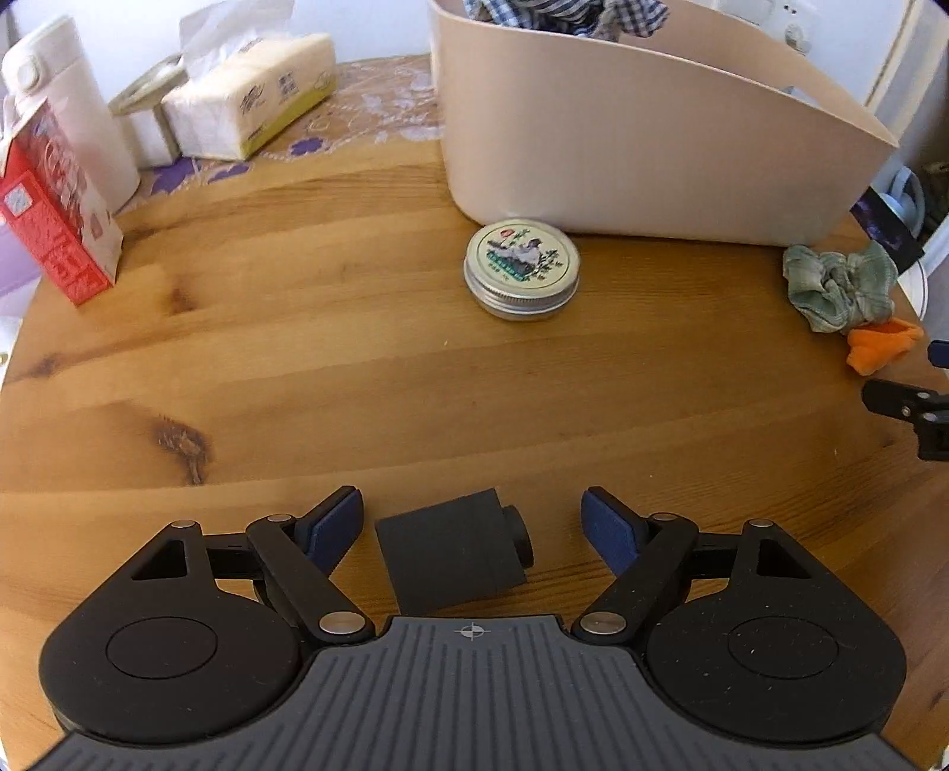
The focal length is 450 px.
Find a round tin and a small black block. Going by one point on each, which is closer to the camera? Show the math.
Round tin: at (522, 266), depth ≈ 19.2 cm
Small black block: at (452, 553), depth ≈ 12.1 cm
Comparison: 12.1 < 19.2
Answer: small black block
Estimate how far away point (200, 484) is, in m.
0.160
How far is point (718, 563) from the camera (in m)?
0.086
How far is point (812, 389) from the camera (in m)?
0.193
